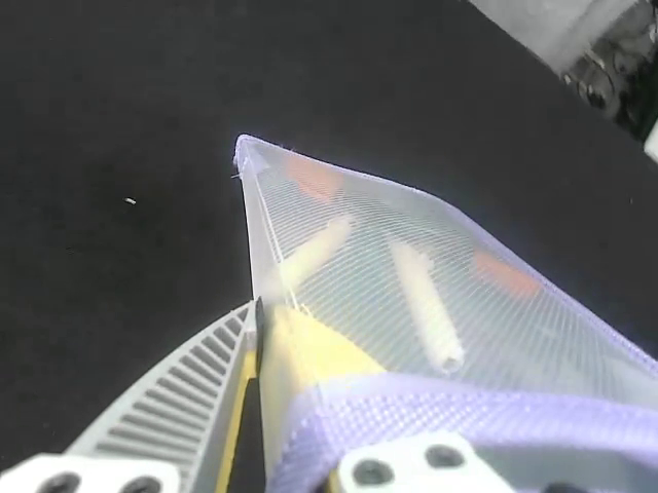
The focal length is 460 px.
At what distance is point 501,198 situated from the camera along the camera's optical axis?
34.6 centimetres

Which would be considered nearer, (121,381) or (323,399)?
(323,399)

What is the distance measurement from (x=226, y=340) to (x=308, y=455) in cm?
3.9

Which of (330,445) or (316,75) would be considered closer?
(330,445)

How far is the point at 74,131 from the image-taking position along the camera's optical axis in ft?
1.034

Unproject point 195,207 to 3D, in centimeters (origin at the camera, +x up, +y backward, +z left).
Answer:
(2.3, -30.7, 8.8)

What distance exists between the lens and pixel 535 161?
35.4cm

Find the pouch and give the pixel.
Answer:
(411, 298)

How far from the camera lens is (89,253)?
0.298 metres

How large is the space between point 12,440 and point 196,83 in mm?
249

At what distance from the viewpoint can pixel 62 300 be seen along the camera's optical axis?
0.954 ft

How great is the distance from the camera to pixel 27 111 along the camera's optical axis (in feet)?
1.039

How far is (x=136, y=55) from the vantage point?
1.076 feet

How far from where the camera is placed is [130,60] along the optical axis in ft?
1.074

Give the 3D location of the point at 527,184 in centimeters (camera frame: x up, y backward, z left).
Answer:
(4.4, -35.1, -15.0)

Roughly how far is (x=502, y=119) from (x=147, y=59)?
0.263 meters

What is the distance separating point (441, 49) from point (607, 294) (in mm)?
222
